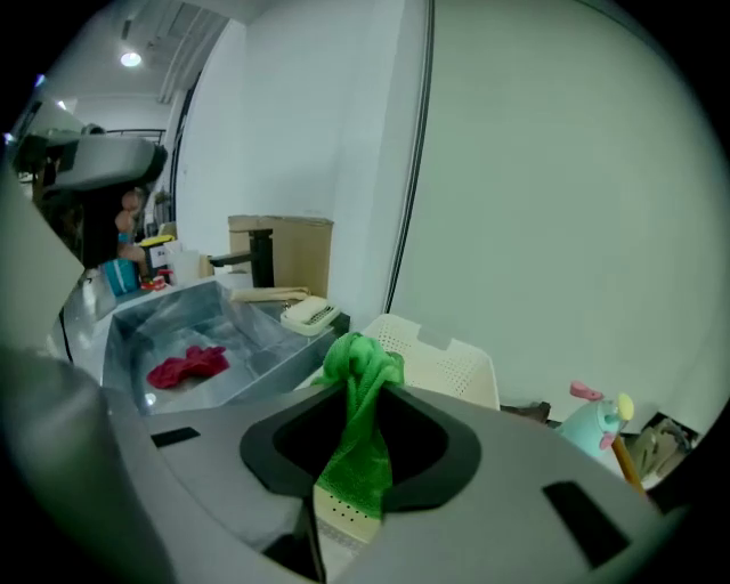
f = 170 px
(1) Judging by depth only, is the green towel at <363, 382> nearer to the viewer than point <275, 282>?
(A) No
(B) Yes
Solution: B
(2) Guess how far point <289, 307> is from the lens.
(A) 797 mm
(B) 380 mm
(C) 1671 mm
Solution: B
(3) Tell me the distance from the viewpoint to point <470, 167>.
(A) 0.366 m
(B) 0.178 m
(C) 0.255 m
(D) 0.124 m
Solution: A
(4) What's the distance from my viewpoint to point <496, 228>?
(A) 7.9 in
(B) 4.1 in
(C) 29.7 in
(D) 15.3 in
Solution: D
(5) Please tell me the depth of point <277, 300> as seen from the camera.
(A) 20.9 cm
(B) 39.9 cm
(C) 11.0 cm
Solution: B
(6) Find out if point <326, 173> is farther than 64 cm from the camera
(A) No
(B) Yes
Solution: A
